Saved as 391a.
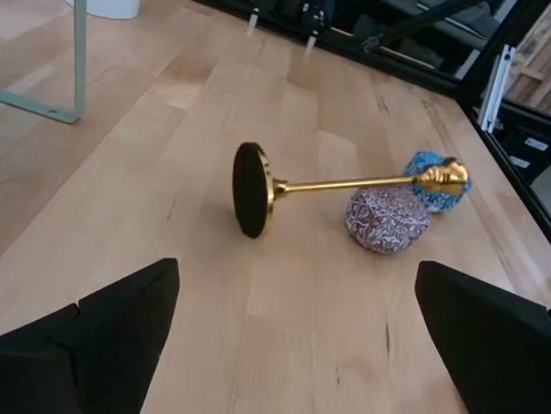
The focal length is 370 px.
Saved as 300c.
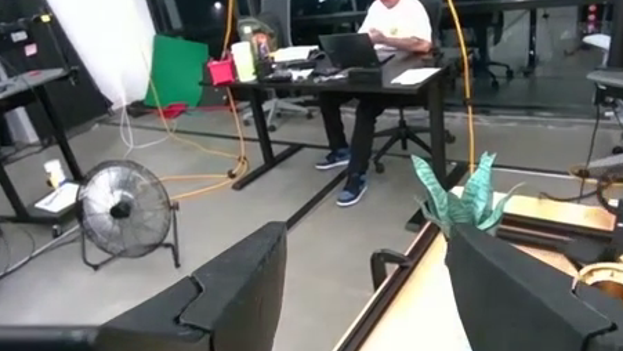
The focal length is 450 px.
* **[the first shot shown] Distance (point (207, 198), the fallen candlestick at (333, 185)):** 100 millimeters
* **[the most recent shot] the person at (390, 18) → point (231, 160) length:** 1758 millimeters
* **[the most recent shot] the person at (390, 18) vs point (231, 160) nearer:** the person at (390, 18)
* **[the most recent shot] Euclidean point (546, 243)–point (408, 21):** 1911 millimeters
